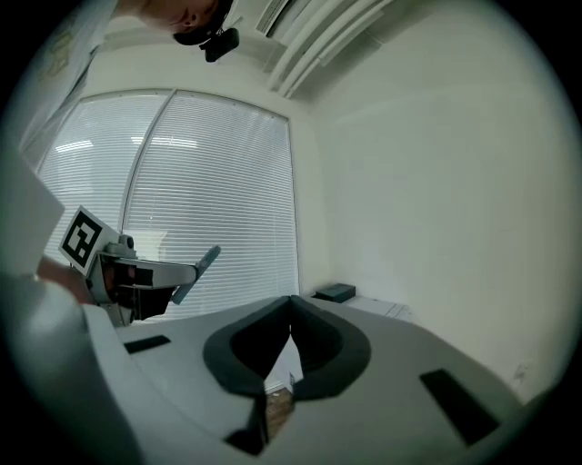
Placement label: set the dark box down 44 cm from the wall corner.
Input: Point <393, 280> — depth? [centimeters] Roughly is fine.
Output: About 70 centimetres.
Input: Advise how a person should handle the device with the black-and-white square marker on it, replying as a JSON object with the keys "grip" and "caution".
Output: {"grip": "Hold it by its body, away from the moving fingers", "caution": "Avoid covering, bending or scratching the marker"}
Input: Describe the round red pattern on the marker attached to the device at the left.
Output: The marker is square, and black and white.
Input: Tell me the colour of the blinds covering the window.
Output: The blinds are white.
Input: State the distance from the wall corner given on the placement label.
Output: 44 cm
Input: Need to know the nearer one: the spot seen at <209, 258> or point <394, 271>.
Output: The spot seen at <209, 258> is closest.
